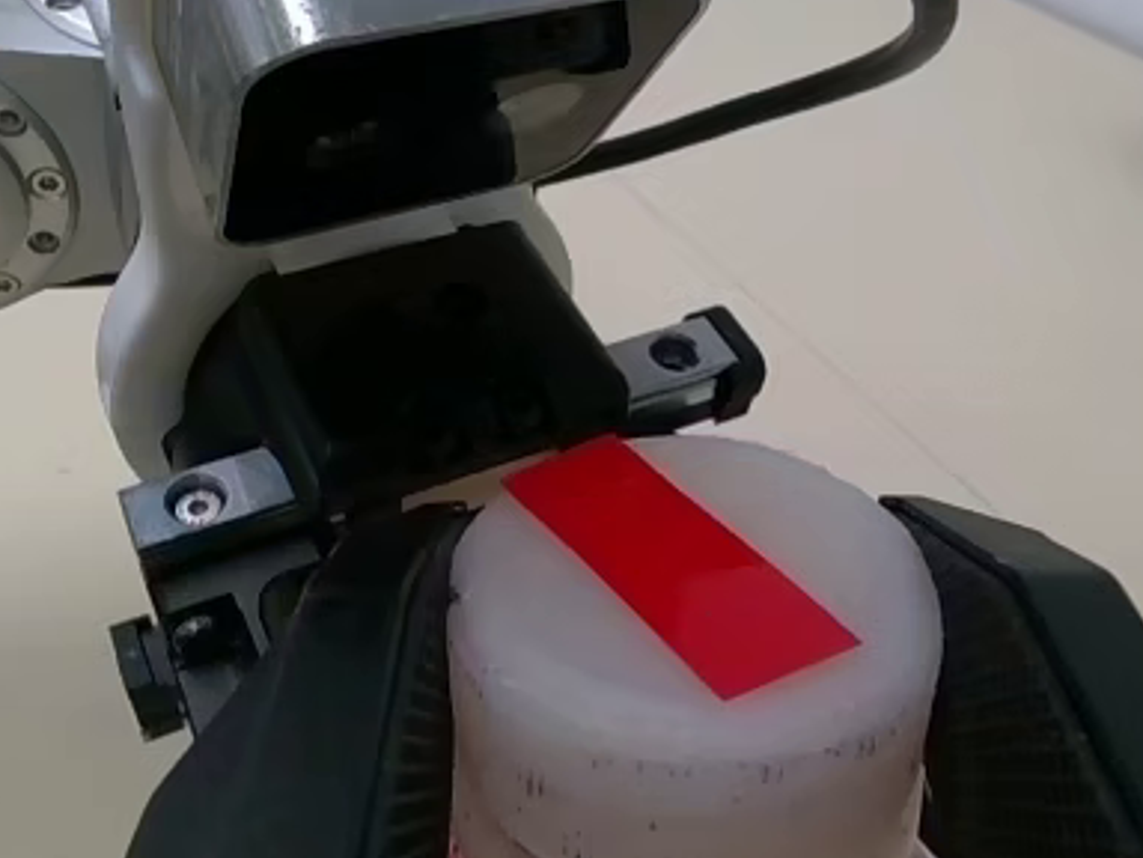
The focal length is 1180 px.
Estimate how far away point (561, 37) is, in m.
0.102
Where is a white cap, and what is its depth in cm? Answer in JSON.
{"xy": [683, 835], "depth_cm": 7.8}
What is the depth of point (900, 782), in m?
0.081
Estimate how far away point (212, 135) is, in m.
0.096
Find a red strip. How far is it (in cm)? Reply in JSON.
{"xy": [742, 627], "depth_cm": 8.3}
